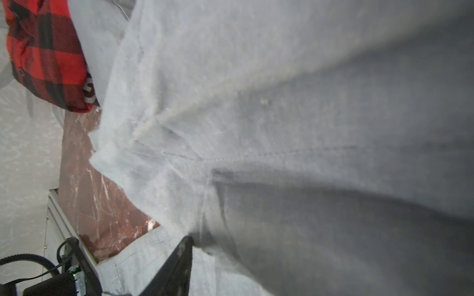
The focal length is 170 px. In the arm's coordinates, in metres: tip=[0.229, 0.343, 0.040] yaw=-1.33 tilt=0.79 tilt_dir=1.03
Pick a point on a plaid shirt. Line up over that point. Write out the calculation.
Plaid shirt: at (47, 57)
Going straight down, the gripper lands at: (252, 227)
Offset right in the picture ≈ -0.257 m
Offset up in the picture ≈ 0.169 m
Picture right, in the arm's axes = (cos(yaw), sin(yaw)) = (cos(-1.33), sin(-1.33)) = (0.238, -0.971)
Picture up, in the arm's axes = (-sin(yaw), cos(yaw)) = (0.971, 0.238)
Move = offset right * picture right + offset up * picture up = -0.257 * (0.238, -0.971) + 0.169 * (0.971, 0.238) = (0.103, 0.290) m
Target = tip + move = (0.229, 0.343) + (0.103, 0.290) = (0.332, 0.633) m
Distance to move = sqrt(0.103^2 + 0.290^2) = 0.308 m
Lined up before the move (within 0.02 m)? 0.308 >= 0.02, so no
